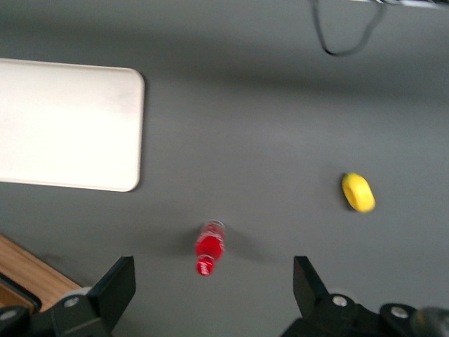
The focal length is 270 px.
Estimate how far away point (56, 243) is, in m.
0.630
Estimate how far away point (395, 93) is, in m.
0.586
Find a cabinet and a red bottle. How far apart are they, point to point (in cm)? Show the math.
Cabinet: pixel (31, 274), depth ~ 59.1 cm
Red bottle: pixel (209, 248), depth ~ 47.8 cm
Difference in the image plane ~ 41.3 cm
Depth difference = 59.1 - 47.8 = 11.3 cm
Distance = sqrt(difference in the image plane**2 + depth difference**2) = sqrt(41.3**2 + 11.3**2) = 42.8 cm
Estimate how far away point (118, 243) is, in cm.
62.7
